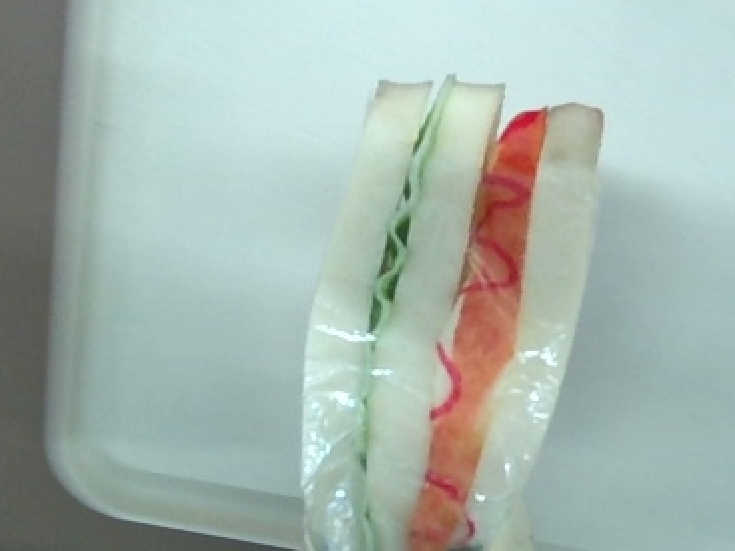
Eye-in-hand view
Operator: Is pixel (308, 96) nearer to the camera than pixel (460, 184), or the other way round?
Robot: pixel (460, 184)
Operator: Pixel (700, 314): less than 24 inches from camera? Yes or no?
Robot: yes
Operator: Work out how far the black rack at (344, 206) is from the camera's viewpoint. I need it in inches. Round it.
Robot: not in this picture
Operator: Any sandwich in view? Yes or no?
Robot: yes
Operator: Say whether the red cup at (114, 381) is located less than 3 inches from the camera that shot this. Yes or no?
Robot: not found
